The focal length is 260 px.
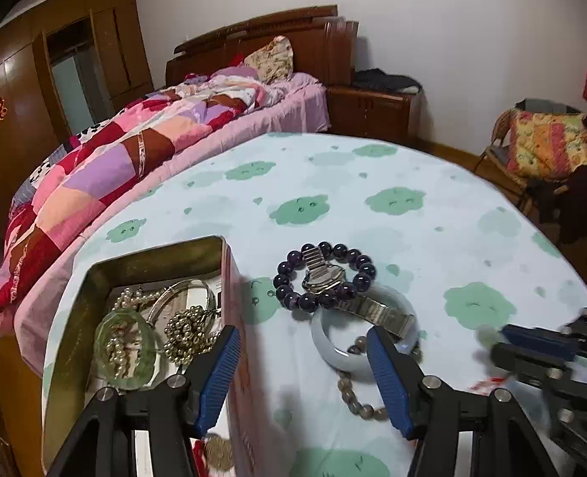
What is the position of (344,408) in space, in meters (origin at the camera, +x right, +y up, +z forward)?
(0.031, -0.104, 0.133)

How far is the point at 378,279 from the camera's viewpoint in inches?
8.02

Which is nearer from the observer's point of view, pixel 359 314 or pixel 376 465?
pixel 376 465

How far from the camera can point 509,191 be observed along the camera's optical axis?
0.873 metres

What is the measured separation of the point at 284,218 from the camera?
275mm

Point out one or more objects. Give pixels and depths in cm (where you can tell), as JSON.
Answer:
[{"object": "pale jade bangle", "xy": [333, 352]}, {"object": "metal watch", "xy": [367, 310], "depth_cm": 17.4}, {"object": "wicker chair", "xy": [501, 127], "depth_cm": 79.5}, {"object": "dark purple bead bracelet", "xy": [328, 298]}, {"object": "tin box", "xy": [228, 268], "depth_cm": 18.2}, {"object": "green bangle", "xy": [127, 348]}]

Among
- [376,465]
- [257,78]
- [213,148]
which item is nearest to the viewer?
[376,465]

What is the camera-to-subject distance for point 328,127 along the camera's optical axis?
5.119 ft

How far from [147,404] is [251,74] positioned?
1.743 metres

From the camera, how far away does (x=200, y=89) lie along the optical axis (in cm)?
132.5

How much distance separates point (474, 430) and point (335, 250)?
179 millimetres

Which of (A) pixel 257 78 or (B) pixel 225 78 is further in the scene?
(A) pixel 257 78

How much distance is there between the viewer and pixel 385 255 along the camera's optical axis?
0.221 m

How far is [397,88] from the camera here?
126.6 cm

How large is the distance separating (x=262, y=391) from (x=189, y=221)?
0.709 ft

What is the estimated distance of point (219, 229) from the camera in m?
0.276

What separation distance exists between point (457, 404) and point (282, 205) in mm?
259

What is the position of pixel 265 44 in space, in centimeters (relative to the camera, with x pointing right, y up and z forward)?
(-21.5, 143.6, 150.3)
